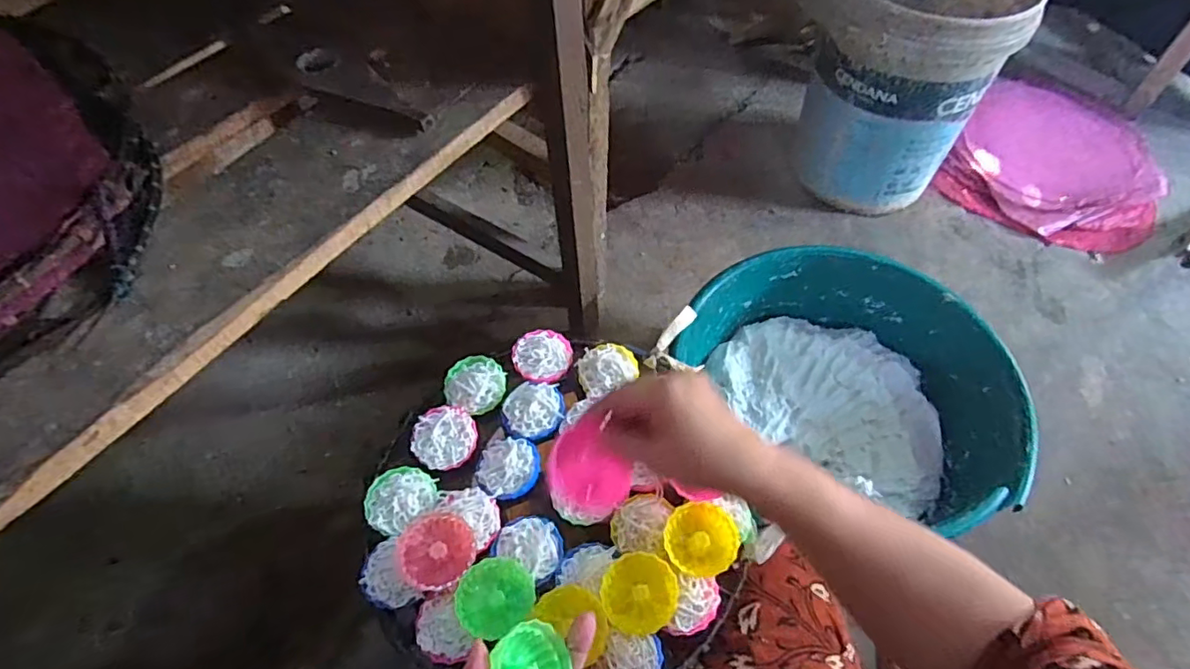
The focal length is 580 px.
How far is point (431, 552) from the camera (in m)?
0.48
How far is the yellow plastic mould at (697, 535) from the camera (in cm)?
49.8
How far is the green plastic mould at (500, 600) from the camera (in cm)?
47.5
